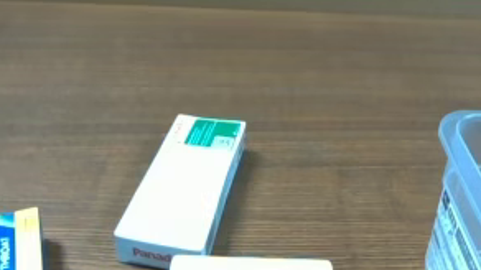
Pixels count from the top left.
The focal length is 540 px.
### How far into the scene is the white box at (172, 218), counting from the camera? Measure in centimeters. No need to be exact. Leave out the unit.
30

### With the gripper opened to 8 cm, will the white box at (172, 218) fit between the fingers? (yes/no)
Yes.

